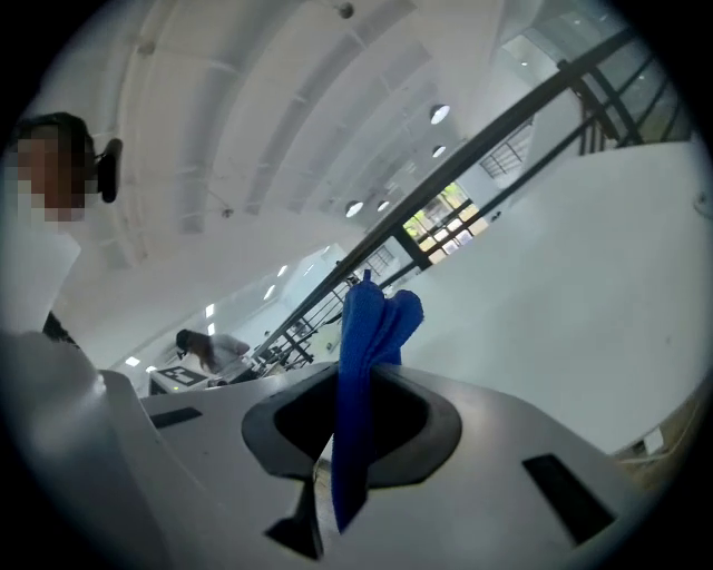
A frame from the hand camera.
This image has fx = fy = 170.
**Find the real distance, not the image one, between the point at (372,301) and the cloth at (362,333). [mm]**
About 21 millimeters.

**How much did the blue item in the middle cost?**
I can't tell its price from the photo.

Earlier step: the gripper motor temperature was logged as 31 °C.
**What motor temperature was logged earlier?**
The logged gripper motor temperature was 31 °C.

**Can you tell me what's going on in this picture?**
A fisheye view, tilted to one side, shows a soft blue object at a dark opening in a pale device, with people, railings and a bright white-ceilinged room beyond.

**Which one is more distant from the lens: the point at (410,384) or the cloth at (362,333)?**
The cloth at (362,333).

